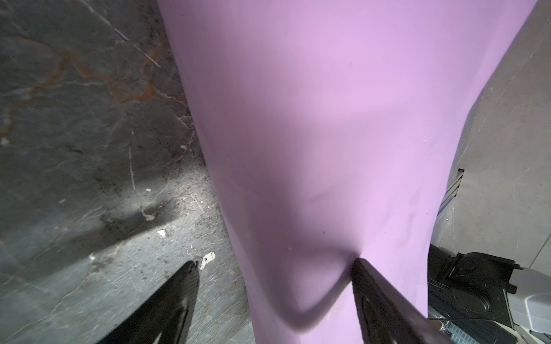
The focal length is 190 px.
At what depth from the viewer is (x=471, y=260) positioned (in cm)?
32.5

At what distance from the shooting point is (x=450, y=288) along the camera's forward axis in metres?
0.321

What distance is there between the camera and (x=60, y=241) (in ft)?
0.283

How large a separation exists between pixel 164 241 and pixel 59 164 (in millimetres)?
59

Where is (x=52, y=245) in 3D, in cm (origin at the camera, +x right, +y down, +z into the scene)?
(-9.8, 3.4, 8.5)

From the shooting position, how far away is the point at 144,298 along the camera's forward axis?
116 millimetres

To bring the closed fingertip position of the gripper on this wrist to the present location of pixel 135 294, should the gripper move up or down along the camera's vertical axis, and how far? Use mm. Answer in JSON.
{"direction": "down", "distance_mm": 20}

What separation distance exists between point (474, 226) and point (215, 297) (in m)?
0.770

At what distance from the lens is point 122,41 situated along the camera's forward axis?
0.079 meters

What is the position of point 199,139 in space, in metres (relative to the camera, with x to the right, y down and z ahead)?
(-0.042, -0.013, 0.108)

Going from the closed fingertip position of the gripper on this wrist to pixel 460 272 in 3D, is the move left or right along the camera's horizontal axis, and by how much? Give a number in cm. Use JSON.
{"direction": "right", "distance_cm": 31.0}

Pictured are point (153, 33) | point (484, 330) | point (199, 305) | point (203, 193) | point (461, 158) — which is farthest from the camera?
point (461, 158)

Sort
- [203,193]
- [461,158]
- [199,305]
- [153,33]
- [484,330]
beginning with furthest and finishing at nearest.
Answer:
[461,158] > [484,330] > [199,305] > [203,193] > [153,33]

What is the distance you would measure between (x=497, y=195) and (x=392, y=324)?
2.337 ft

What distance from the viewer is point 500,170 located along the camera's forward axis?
0.487m

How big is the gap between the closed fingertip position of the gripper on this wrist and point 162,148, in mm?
81

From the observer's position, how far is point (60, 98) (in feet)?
0.243

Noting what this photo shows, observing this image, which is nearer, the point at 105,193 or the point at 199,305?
the point at 105,193

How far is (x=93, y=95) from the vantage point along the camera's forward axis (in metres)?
0.079

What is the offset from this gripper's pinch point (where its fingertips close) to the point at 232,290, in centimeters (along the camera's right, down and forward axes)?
(-3.4, 4.5, 6.1)

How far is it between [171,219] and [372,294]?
106 millimetres

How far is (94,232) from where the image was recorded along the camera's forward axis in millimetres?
92

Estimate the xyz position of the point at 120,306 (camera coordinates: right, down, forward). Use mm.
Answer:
(-88, 76, 109)

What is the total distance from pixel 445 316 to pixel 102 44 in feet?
1.824

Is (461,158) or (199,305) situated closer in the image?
(199,305)

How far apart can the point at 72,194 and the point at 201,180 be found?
0.179 ft

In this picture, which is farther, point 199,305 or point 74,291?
point 199,305
